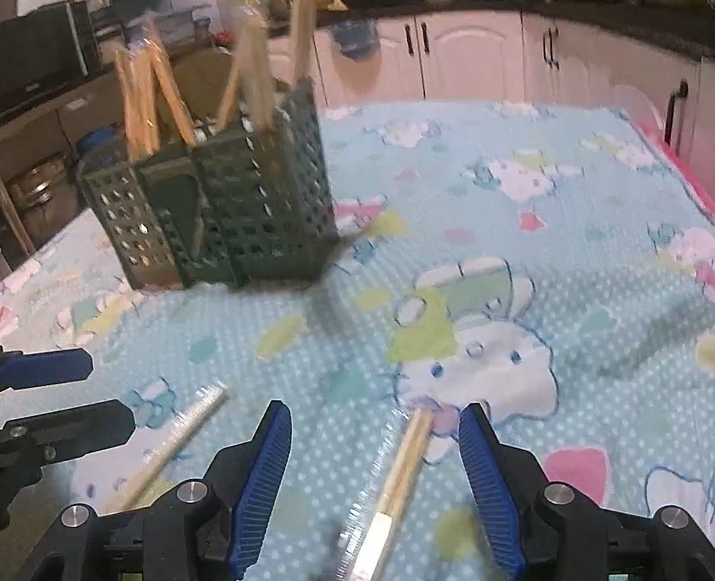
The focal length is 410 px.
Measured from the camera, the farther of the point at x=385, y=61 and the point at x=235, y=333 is the point at x=385, y=61.
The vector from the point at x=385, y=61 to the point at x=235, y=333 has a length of one hundred fifty-six centimetres.
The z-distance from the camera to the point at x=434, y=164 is forty centimetres.
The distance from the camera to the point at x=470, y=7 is one hundred twenty-seven centimetres.
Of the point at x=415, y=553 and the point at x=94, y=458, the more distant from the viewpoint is the point at x=94, y=458.
